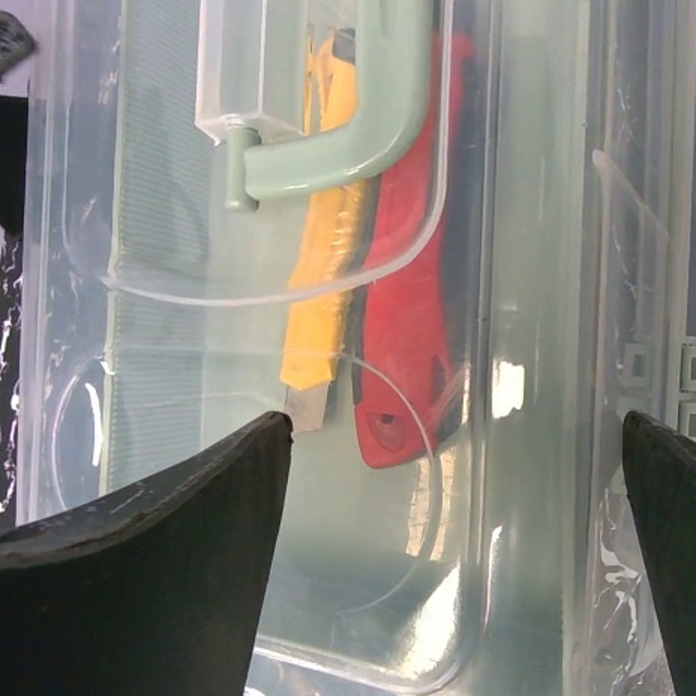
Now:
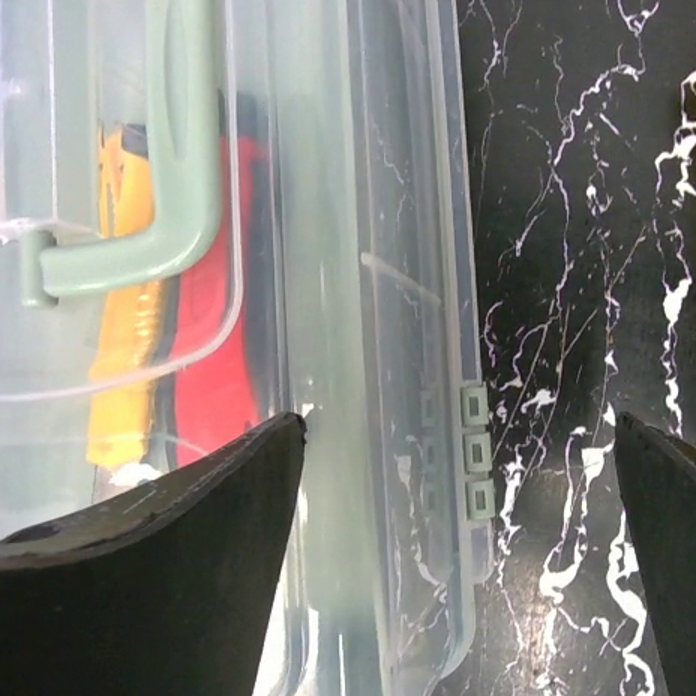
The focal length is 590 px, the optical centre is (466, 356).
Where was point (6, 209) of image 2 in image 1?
[219, 106]
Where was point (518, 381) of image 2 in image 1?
out of view
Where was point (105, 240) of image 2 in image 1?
[306, 138]
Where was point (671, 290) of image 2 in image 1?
out of view
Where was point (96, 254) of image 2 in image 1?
[297, 151]
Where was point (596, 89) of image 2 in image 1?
out of view
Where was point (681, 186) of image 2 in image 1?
out of view
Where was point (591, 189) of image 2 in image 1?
out of view
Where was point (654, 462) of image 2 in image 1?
on the gripper
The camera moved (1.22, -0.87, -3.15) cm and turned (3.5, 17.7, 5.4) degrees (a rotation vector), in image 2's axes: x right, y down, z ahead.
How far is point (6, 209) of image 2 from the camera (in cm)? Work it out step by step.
In image 1: (219, 106)
Lens distortion: small
Without the rotation = (219, 106) rotated by (-3.5, -17.7, -5.4) degrees = (-53, 137)
Disparity in y = 137 − 209 = -72 px
Pixels from centre = 137 − 356 = -219 px
Depth = (focal length × move down − pixels from centre × move ahead) / disparity = (590 × (-0.87) − (-219) × (-3.15)) / (-72) = (-513.3 − 689.85) / (-72) = -1203.15 / (-72) = 16.7 cm
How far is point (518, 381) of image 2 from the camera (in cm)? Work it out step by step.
In image 1: out of view, so can't triangulate
Depth ≈ 36.2 cm
